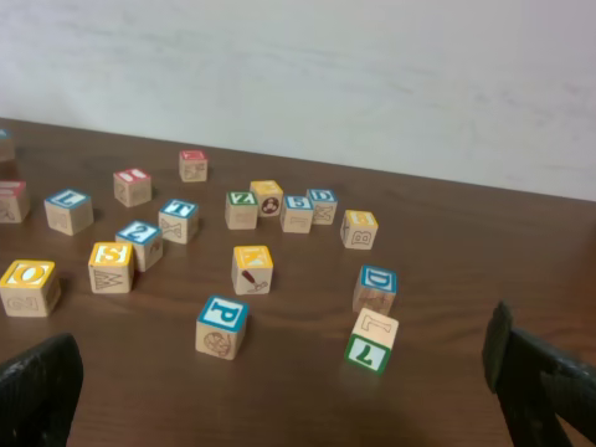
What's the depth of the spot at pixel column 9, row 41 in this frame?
approximately 518 millimetres
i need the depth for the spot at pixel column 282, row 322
approximately 329 millimetres
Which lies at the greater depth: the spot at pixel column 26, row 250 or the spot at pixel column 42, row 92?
the spot at pixel column 42, row 92
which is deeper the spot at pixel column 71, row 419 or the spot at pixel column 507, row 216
the spot at pixel column 507, row 216
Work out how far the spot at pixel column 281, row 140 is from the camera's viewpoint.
approximately 602 millimetres
